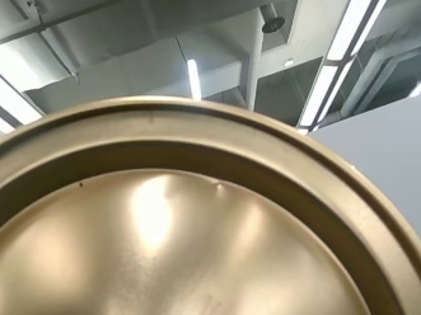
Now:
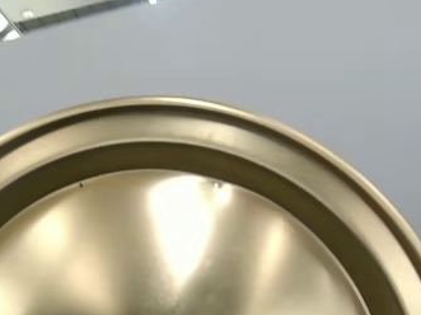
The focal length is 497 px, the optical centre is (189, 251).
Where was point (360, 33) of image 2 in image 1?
[379, 172]
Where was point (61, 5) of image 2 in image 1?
hidden
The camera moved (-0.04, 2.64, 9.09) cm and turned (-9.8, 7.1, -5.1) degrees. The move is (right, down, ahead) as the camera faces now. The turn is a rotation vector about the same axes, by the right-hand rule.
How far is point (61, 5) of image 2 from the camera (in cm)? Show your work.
Same point in image 1: hidden, so can't triangulate
Depth ≈ 324.3 cm
